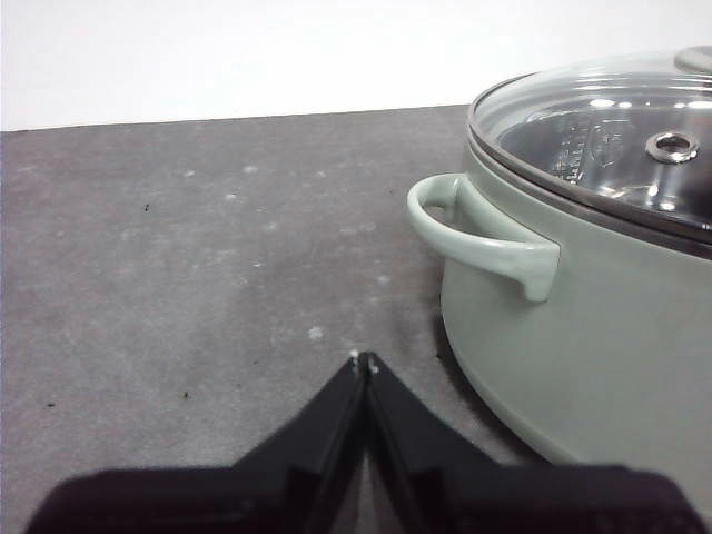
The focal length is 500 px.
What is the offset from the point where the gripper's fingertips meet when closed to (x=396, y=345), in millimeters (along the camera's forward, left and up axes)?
(182, -20, -22)

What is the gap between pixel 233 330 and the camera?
1.086 ft

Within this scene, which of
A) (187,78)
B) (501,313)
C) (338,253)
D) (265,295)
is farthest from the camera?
(187,78)

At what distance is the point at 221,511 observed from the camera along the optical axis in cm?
5.2

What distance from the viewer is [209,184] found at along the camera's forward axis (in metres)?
0.526

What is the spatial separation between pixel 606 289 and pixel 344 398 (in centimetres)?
11.3

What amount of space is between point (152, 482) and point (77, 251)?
0.421 meters

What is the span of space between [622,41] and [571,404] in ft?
2.438

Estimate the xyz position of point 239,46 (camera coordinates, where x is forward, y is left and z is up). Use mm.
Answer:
(669, 164, 292)

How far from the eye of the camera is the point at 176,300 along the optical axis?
1.178ft

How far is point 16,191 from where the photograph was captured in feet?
1.701

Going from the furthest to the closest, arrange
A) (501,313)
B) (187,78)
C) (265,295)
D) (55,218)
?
(187,78) → (55,218) → (265,295) → (501,313)

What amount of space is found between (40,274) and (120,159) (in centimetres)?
24.1

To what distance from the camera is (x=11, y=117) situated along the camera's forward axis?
2.193ft

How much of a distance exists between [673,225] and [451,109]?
61.8cm

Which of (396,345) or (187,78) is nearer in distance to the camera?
(396,345)

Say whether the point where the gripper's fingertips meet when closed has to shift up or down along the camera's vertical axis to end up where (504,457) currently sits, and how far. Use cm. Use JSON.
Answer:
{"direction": "down", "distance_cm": 6.5}

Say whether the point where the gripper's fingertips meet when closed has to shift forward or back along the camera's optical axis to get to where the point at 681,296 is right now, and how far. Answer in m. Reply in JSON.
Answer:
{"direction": "forward", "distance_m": 0.023}

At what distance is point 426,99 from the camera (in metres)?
0.751

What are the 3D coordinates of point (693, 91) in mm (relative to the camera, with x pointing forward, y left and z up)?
(319, -207, 111)

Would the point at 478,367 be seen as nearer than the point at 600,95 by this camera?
Yes

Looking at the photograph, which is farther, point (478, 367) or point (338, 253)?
point (338, 253)

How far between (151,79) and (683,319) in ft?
2.269

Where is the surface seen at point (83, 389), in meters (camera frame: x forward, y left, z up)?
(0.291, 0.160, -0.070)

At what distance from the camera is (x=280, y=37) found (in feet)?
2.206

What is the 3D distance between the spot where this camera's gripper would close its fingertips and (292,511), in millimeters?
76

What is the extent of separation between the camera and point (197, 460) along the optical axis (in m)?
0.251
